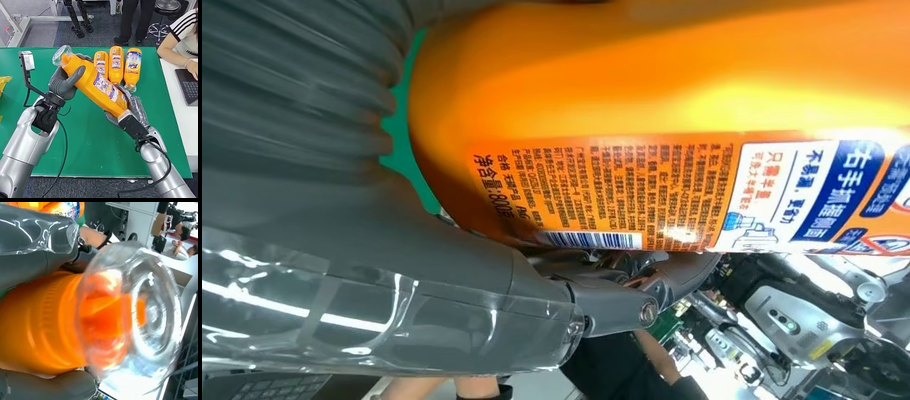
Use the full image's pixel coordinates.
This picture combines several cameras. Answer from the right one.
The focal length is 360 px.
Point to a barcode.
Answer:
(594, 240)

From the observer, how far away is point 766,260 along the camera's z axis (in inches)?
57.69
